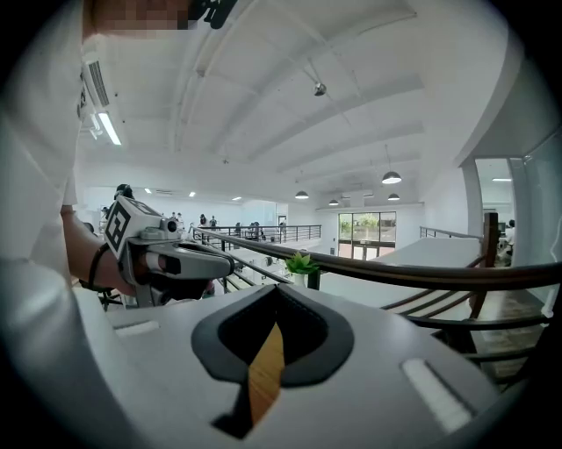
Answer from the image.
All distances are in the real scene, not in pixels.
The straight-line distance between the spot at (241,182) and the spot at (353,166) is sixteen feet.
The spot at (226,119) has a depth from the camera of ten feet.
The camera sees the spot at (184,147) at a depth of thirteen feet.
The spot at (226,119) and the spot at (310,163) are twelve feet apart.
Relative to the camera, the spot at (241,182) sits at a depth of eighteen feet.
